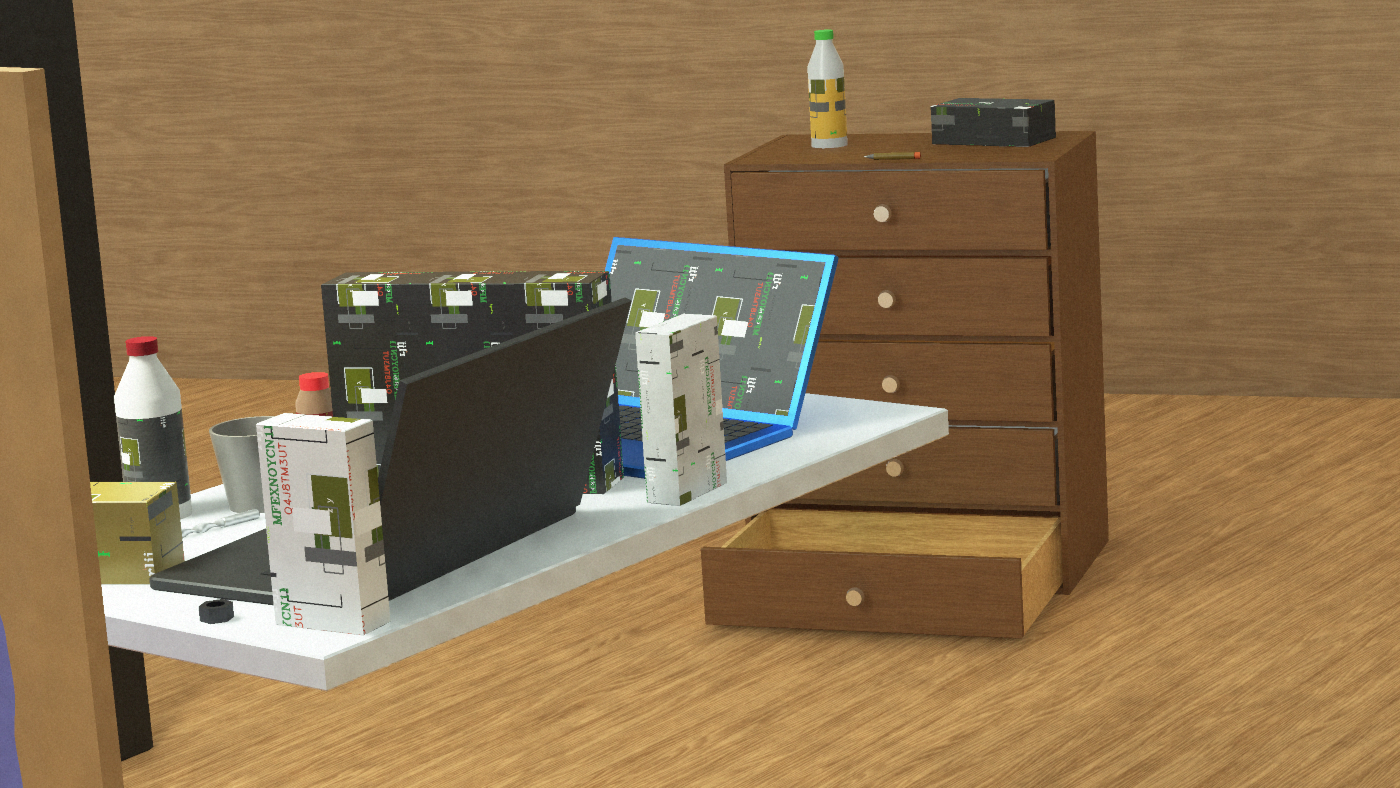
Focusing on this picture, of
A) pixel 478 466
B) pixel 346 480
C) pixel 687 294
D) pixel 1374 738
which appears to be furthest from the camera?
pixel 1374 738

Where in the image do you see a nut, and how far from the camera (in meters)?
(216, 611), 2.542 meters

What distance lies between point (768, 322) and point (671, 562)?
1839 mm

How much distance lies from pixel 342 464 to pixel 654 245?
0.852 meters

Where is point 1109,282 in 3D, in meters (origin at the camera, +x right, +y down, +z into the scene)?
(0.803, -0.219, 5.838)

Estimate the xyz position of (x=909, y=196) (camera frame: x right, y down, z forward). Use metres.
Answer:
(0.319, -0.300, 4.528)

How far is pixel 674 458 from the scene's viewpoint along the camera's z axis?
281.6cm

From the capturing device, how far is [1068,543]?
180.75 inches

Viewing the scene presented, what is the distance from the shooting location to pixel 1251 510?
5.006 m

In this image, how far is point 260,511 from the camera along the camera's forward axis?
9.501 ft

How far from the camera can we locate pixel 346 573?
8.128 ft

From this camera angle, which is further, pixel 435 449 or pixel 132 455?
pixel 132 455

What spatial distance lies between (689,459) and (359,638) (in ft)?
1.545

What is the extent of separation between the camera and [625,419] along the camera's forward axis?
3130mm

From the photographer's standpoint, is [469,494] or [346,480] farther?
[469,494]

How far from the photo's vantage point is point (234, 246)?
6.456 m

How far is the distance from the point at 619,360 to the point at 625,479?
311 millimetres

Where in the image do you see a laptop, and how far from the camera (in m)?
[464, 459], 2.591 m

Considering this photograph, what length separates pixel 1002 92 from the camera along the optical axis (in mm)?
5820
